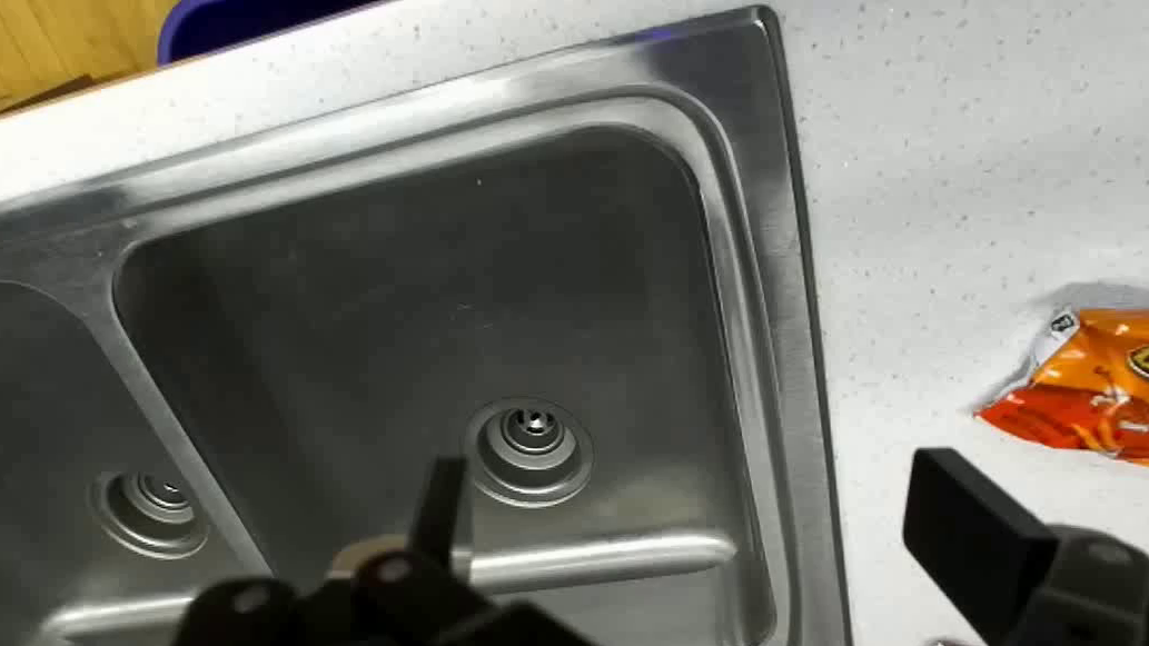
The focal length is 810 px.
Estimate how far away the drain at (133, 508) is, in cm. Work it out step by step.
Actual size ≈ 11.0 cm
Opposite edges: (93, 492), (205, 537)
Size in pixels = √((205 - 93)² + (537 - 492)²) = 121 px
Distance from the camera = focal length × actual size / size in pixels = 810 × 11.0 / 121 = 73.6 cm
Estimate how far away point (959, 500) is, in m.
0.140
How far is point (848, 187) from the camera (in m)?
0.404
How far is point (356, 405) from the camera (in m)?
0.674
